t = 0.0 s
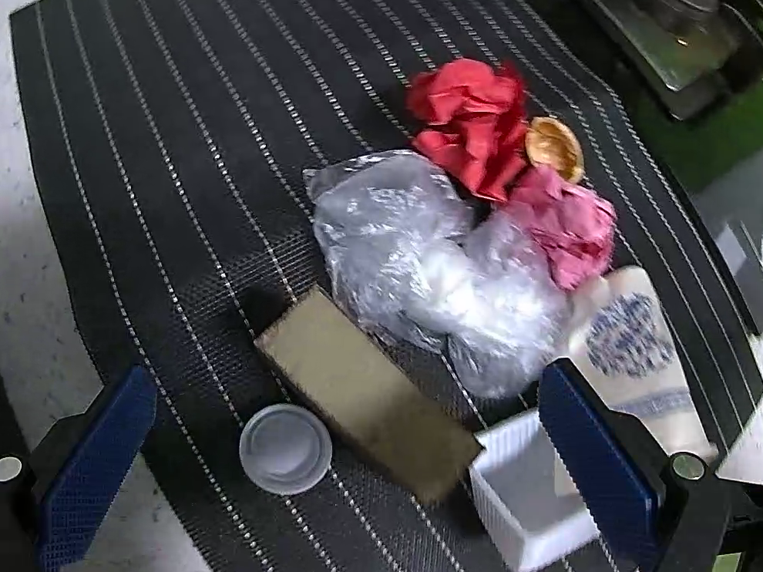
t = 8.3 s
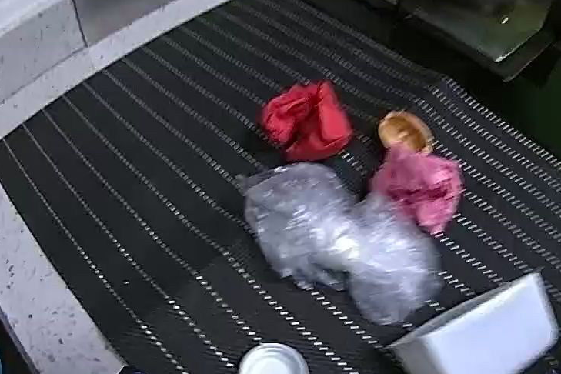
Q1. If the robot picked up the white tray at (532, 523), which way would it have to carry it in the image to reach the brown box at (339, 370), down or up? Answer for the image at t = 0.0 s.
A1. up

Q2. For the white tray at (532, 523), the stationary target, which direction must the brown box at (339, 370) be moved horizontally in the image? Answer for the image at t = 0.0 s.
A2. right

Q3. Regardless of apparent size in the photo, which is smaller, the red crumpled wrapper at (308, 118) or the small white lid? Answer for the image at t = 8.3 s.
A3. small white lid

